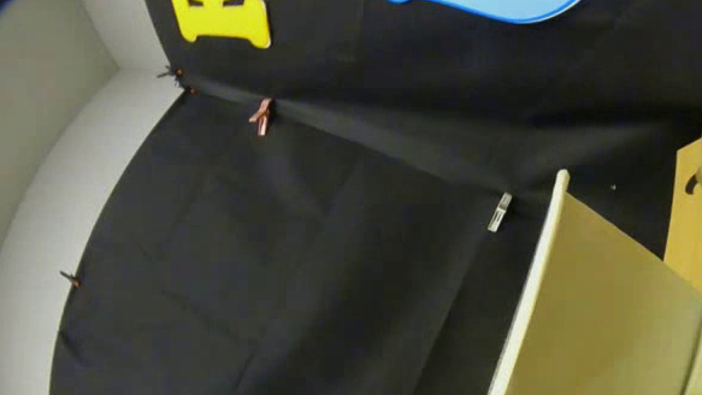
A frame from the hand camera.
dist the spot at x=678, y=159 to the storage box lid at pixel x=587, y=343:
69.8 cm
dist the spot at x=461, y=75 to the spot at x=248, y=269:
71.5 cm
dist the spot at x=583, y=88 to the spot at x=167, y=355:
117.3 cm
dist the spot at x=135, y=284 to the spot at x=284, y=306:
50.9 cm
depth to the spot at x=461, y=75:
74.7 cm
